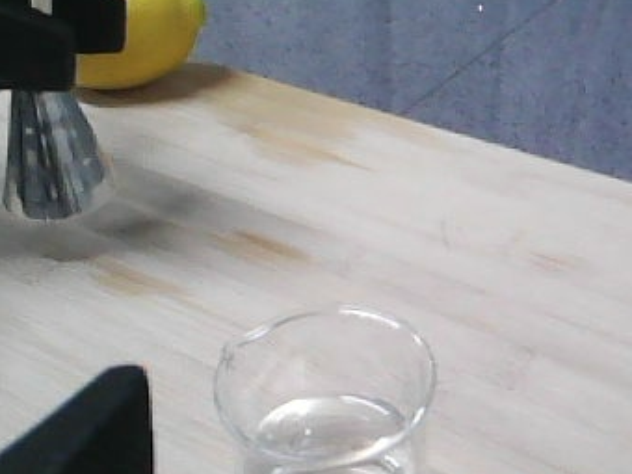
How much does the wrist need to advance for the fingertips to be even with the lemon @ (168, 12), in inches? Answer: 13 in
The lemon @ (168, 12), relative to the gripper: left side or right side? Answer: Left
